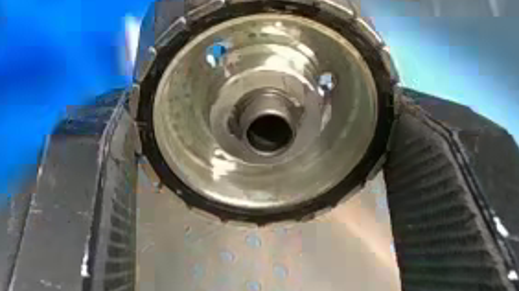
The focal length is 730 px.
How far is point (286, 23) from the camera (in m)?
0.089
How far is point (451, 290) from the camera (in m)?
0.070
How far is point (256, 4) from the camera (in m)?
0.089
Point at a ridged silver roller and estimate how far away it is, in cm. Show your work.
Position in the image: (264, 102)
Opposite edges: (137, 81), (394, 81)
Size in pixels = 394 - 137 = 257 px
Real size ~ 3.2 cm
Depth = focal length * real size / size in pixels = 730 * 3.2 / 257 = 9.1 cm
